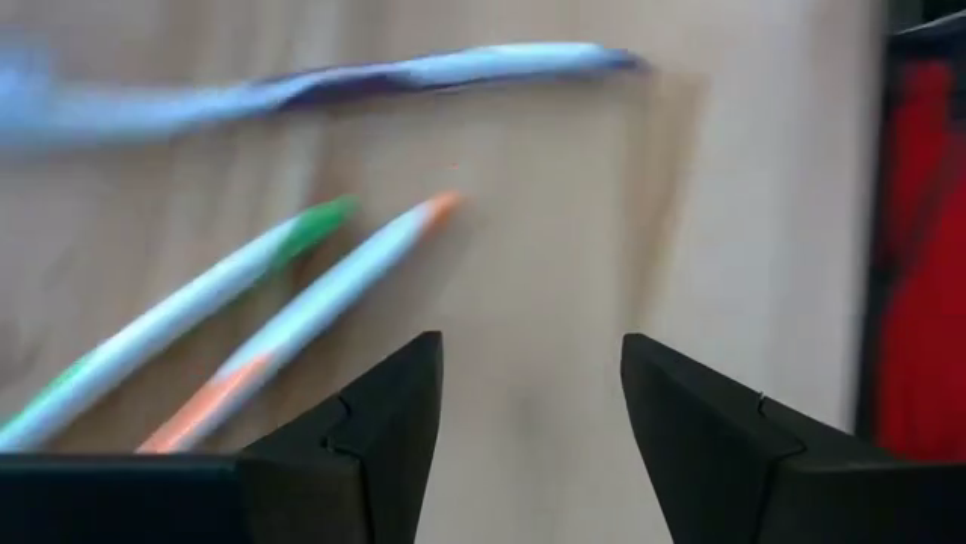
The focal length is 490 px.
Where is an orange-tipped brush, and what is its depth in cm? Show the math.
Pixel: (295, 327)
Edges: (284, 308), (313, 340)
Size in the image = sqrt((313 - 284)^2 + (340 - 308)^2) = 43 px
Physical size: about 1.2 cm
Distance from the camera = focal length * physical size / size in the image = 490 * 1.2 / 43 = 13.7 cm
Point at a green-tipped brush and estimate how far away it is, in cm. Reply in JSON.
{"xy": [180, 309], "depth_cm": 11.5}
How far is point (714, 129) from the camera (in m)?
0.195
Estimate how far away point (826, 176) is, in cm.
21.3
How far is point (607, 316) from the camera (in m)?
0.185
